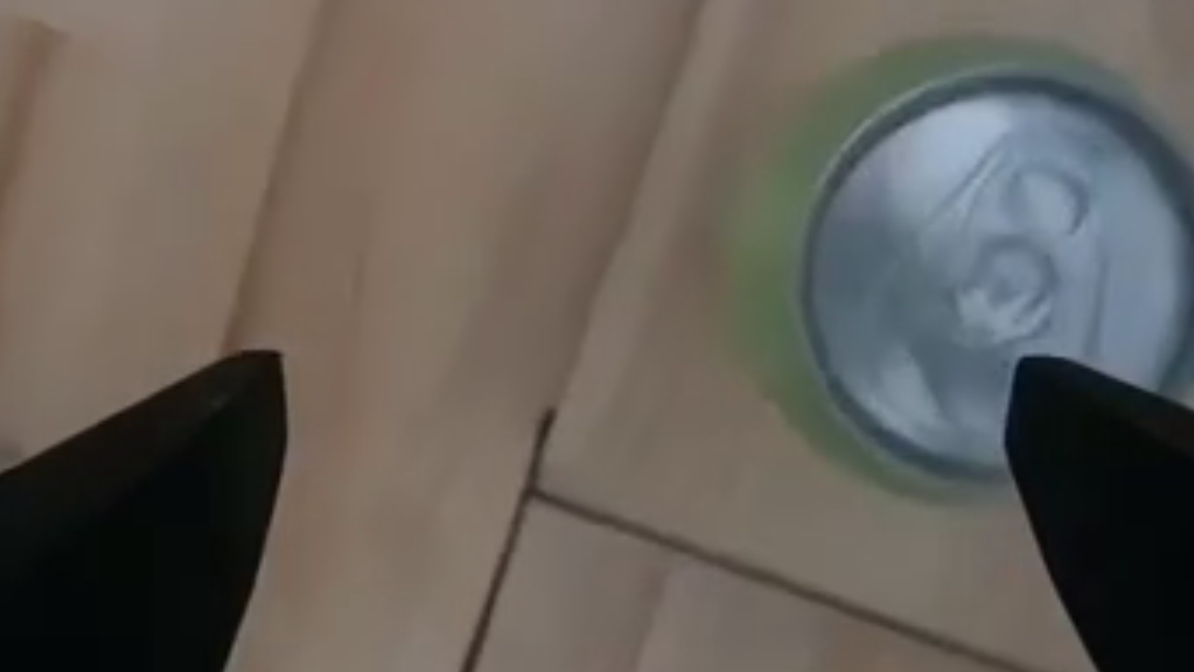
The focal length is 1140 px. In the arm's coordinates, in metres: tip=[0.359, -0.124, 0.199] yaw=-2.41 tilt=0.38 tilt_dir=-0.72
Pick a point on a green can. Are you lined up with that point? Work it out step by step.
Green can: pixel (992, 278)
Where the gripper would land: (633, 312)
Offset right in the image ≈ 0.043 m
Offset up in the image ≈ 0.011 m
Image right, in the arm's axes = (cos(yaw), sin(yaw)) = (cos(-2.41), sin(-2.41)) = (-0.744, -0.668)
Image up, in the arm's axes = (-sin(yaw), cos(yaw)) = (0.668, -0.744)
Move = offset right · image right + offset up · image up = 0.043 · (-0.744, -0.668) + 0.011 · (0.668, -0.744) = (-0.025, -0.037) m
Target = tip + move = (0.359, -0.124) + (-0.025, -0.037) = (0.334, -0.161) m
Length of the move = √((-0.025)² + (-0.037)²) = 0.045 m
Lined up (within 0.02 m)? 0.045 ≥ 0.02, so no
